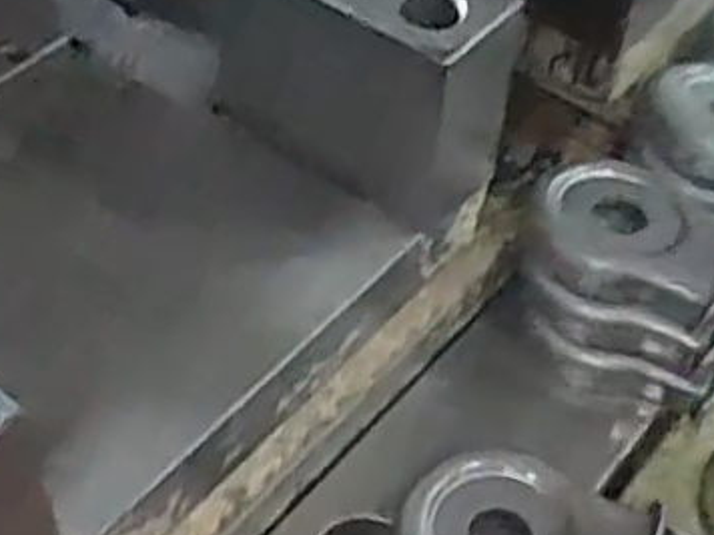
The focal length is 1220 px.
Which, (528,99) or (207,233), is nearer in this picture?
(207,233)

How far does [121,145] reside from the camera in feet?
1.910

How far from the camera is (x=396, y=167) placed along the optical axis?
0.658 m

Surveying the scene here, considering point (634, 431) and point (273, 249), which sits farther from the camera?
point (634, 431)

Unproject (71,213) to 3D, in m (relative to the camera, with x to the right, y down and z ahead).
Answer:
(-0.127, -0.024, 0.542)

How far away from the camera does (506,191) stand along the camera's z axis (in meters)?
0.715

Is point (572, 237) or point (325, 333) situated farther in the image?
point (572, 237)

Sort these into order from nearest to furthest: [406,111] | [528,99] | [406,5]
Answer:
[406,5]
[406,111]
[528,99]

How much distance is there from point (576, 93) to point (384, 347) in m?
0.209

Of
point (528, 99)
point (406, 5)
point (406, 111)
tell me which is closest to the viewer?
point (406, 5)

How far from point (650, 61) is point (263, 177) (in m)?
0.273

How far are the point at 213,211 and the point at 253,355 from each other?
3.25 inches

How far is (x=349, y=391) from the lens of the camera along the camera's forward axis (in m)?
0.610

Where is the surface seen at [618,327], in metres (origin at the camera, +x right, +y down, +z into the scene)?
(0.136, 0.031, 0.635)

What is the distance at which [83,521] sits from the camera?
0.462m

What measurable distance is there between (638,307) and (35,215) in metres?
0.305

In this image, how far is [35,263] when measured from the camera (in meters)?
0.514

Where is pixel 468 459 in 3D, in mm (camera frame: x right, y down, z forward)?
(55, 95, 599)

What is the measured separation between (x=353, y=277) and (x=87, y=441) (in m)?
0.137

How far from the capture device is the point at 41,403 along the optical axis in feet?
1.548

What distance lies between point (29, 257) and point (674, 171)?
357 millimetres

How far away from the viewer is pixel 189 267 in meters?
0.532

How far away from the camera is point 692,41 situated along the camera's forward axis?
28.18 inches
